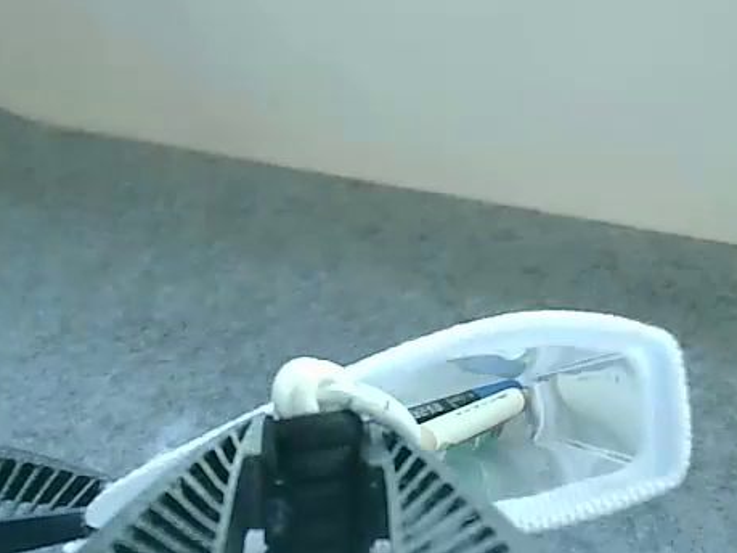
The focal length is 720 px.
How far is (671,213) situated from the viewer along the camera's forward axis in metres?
0.454

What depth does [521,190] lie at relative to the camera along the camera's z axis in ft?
1.596

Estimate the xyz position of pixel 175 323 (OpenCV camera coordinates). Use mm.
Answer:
(-110, 27, 410)

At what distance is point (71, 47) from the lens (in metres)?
0.581

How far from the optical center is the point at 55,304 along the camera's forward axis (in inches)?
16.96

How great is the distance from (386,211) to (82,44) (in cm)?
28.4

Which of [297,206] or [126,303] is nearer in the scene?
[126,303]

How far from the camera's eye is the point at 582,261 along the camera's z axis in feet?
1.435

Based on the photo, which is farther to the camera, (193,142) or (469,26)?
(193,142)

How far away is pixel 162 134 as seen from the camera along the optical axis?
593 millimetres

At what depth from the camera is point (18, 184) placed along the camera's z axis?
1.830ft

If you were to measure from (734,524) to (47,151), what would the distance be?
0.551m

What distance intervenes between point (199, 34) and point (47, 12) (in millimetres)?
142

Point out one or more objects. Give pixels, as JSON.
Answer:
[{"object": "stationery", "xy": [474, 413]}]

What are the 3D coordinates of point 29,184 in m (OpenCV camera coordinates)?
(-0.259, -0.071, 0.557)

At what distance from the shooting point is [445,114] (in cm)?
47.9

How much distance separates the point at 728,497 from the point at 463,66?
0.285 m

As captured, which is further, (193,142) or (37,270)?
(193,142)
